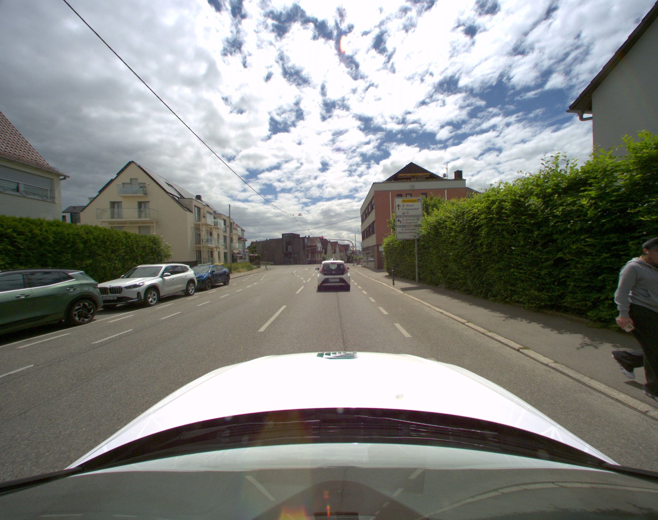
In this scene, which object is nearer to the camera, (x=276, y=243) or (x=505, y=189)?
(x=505, y=189)

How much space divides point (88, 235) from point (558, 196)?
16813mm

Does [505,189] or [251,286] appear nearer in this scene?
[505,189]

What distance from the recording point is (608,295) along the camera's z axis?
2.78 metres

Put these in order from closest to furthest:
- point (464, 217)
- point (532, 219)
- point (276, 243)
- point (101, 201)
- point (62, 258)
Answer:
point (532, 219)
point (464, 217)
point (62, 258)
point (101, 201)
point (276, 243)

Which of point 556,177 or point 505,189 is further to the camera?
point 505,189

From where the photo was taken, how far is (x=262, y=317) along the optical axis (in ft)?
21.8

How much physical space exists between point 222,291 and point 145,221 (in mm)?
19787

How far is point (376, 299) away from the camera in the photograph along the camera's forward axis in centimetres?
898

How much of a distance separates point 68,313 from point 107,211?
27887 millimetres

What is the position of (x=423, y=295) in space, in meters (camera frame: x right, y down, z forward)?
(3.41, 1.38, 9.31)

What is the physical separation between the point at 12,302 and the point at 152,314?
288 centimetres

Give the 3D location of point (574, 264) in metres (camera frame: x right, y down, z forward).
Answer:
(4.60, 0.12, 4.71)

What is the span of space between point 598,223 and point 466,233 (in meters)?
3.73

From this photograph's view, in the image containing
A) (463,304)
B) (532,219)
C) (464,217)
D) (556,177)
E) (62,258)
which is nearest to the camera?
(556,177)

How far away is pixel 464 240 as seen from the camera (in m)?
8.19

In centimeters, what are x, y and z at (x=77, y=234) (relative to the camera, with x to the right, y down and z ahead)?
(-1095, -100, 1053)

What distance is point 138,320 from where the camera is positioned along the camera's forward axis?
7.09m

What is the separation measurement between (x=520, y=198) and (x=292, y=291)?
9176 millimetres

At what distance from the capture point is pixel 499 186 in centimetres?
695

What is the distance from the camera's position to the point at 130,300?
8889 millimetres

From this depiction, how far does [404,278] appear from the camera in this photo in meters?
16.3

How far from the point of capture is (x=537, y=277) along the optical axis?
586cm
